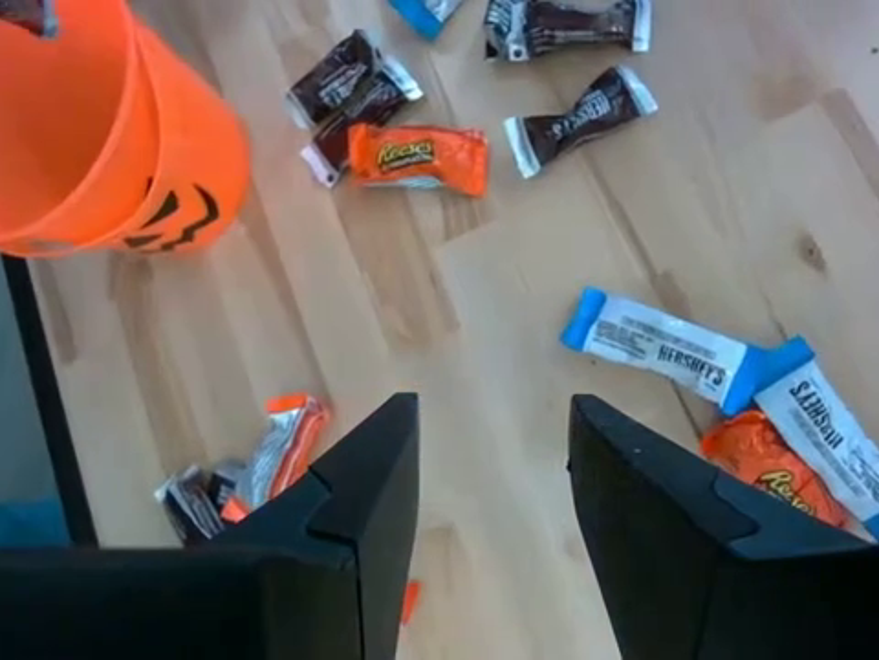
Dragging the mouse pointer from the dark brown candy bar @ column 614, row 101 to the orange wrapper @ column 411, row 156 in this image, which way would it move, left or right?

left

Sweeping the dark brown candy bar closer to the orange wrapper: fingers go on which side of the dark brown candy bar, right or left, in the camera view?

right

